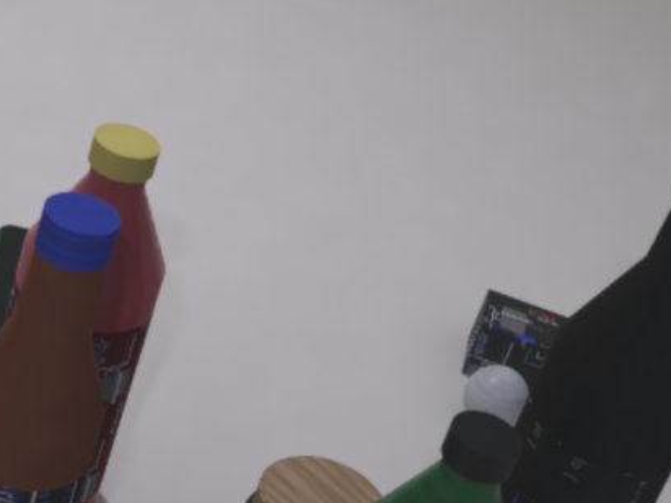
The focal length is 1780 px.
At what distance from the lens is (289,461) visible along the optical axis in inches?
32.02

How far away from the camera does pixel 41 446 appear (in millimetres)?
713

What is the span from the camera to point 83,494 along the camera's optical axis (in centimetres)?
87.9

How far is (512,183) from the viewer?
1.361 metres

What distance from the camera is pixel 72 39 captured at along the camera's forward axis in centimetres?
133.7

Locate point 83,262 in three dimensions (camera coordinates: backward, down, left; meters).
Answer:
(-0.686, 0.004, 0.096)

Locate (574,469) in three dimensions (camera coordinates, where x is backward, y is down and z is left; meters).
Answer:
(-0.804, 0.099, -0.108)

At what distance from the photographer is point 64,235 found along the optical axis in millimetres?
679

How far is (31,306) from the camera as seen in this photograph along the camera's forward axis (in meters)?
0.699

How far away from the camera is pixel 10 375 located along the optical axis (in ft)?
2.321

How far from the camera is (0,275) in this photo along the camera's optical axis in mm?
1037
